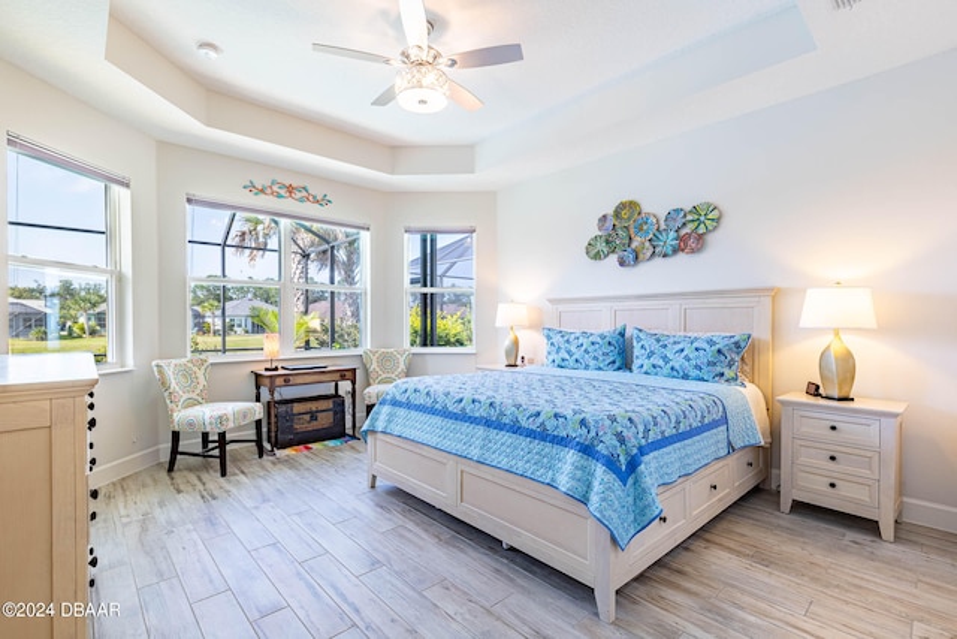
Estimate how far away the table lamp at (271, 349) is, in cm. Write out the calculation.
Opposite edges: (271, 332), (271, 371)
True span ≈ 37.2 cm
Apparent span = 371 - 332 = 39 px
Focal length ≈ 440 px
Depth = focal length · true span / apparent span = 440 · 37.2 / 39 = 419.7 cm
